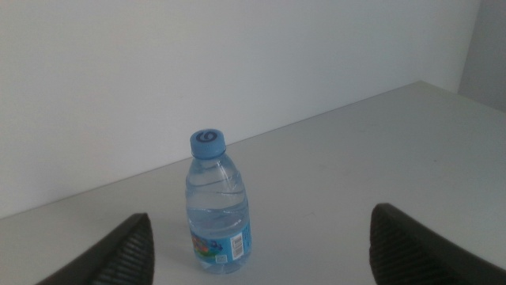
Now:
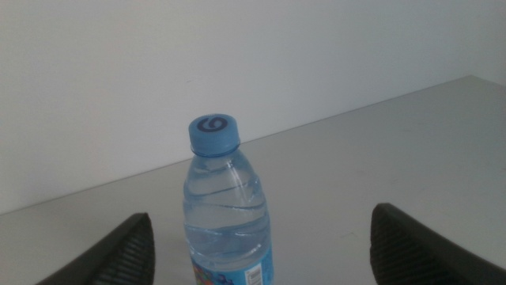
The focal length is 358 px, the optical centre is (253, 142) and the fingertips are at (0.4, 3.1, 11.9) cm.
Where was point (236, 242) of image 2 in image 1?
[224, 218]
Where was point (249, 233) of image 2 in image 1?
[233, 210]
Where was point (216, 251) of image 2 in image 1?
[209, 224]
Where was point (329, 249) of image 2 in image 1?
[294, 225]
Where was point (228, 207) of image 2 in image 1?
[218, 193]
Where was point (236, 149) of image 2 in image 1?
[223, 153]
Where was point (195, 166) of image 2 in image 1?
[194, 165]
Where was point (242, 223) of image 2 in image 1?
[228, 204]
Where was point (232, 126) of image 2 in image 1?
[220, 137]
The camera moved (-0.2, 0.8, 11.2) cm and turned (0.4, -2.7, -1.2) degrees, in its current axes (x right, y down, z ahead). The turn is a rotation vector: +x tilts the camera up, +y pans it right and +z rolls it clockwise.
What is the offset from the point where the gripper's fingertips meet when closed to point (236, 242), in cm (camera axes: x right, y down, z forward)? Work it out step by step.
Match in image 1: (224, 218)
Lens distortion: small
Without the rotation = (224, 218) rotated by (-0.4, 2.7, 1.2) degrees = (239, 220)
Disparity in y = 220 - 242 = -22 px
Pixels from centre = 220 - 142 = 78 px
Depth = (focal length * move down - pixels from centre * move ahead) / disparity = (358 * 0.8 - 78 * 11.2) / (-22) = (286.4 - 873.6) / (-22) = -587.2 / (-22) = 26.7 cm
Right of the camera = (x - centre x) * depth / focal length = (236 - 253) * 26.7 / 358 = -1.3 cm
Down from the camera = (y - centre y) * depth / focal length = (242 - 142) * 26.7 / 358 = 7.5 cm
Offset = (right, down, depth) - fingertips = (-1.3, 7.5, 26.7) - (0.4, 3.1, 11.9) = (-1.7, 4.4, 14.8) cm
Is that point where the fingertips would close? no
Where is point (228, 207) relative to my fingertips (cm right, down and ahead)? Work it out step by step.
Match in image 1: (218, 193)
Lens distortion: small
Without the rotation = (218, 193) rotated by (-0.4, 2.7, 1.2) degrees = (234, 195)
Disparity in y = 195 - 207 = -12 px
Pixels from centre = 195 - 142 = 53 px
Depth = (focal length * move down - pixels from centre * move ahead) / disparity = (358 * 0.8 - 53 * 11.2) / (-12) = (286.4 - 593.6) / (-12) = -307.2 / (-12) = 25.6 cm
Right of the camera = (x - centre x) * depth / focal length = (228 - 253) * 25.6 / 358 = -1.8 cm
Down from the camera = (y - centre y) * depth / focal length = (207 - 142) * 25.6 / 358 = 4.6 cm
Offset = (right, down, depth) - fingertips = (-1.8, 4.6, 25.6) - (0.4, 3.1, 11.9) = (-2.2, 1.5, 13.7) cm
Is that point where the fingertips would close? no
